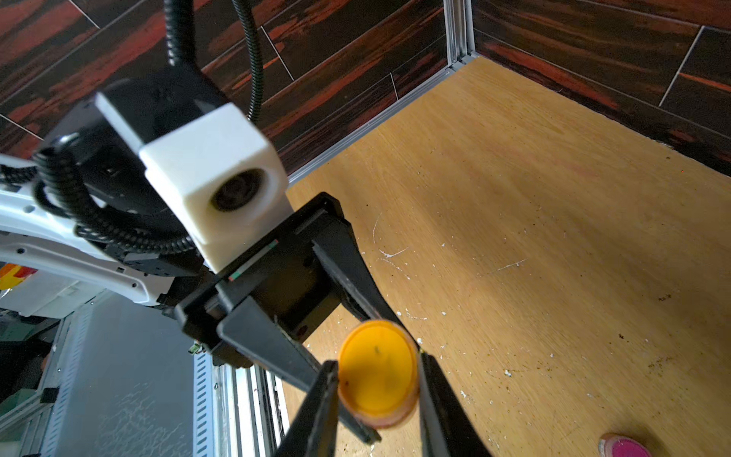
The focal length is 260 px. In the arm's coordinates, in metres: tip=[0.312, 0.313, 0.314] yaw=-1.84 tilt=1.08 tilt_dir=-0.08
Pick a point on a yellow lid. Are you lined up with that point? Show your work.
Yellow lid: at (379, 370)
Spot straight below the gripper: (371, 372)
Gap right in the picture ≈ 0.003 m
Gap up in the picture ≈ 0.001 m
Picture right, in the arm's axes = (cos(yaw), sin(yaw)) = (cos(-1.84), sin(-1.84)) = (-0.266, -0.964)
Picture up, in the arm's axes = (-sin(yaw), cos(yaw)) = (0.964, -0.266)
Move = gap right × picture right + gap up × picture up = 0.003 × (-0.266, -0.964) + 0.001 × (0.964, -0.266) = (0.000, -0.003) m
New position = tip + move = (0.312, 0.313) + (0.000, -0.003) = (0.312, 0.310) m
Distance to move = √(0.000² + (-0.003)²) = 0.003 m
Lined up (within 0.02 m)? 0.003 < 0.02, so yes
